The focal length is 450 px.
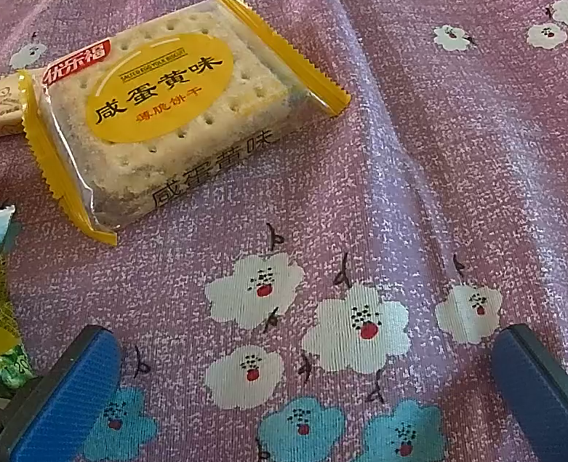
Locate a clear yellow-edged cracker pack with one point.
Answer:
(169, 108)

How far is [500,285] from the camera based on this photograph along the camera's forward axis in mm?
117

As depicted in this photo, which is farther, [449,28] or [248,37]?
[449,28]

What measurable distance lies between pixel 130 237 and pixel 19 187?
0.056 metres

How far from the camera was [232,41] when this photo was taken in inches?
5.95

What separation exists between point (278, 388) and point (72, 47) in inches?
7.23

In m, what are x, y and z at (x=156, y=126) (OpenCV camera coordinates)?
(-0.040, -0.032, 0.133)

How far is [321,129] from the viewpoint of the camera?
149 millimetres

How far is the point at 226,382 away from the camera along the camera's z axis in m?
0.110

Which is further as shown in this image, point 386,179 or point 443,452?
point 386,179

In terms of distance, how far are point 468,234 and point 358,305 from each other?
0.137 feet

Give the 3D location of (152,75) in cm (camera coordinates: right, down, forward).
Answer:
(-4.5, -5.2, 14.2)

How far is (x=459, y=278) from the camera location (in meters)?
0.120

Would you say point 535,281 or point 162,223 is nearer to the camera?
point 535,281

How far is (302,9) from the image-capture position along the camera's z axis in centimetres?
18.8

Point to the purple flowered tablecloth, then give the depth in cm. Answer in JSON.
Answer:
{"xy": [510, 137], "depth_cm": 14.4}

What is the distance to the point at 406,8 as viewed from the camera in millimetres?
193

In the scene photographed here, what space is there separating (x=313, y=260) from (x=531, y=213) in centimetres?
7.2

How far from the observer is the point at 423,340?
4.36 inches
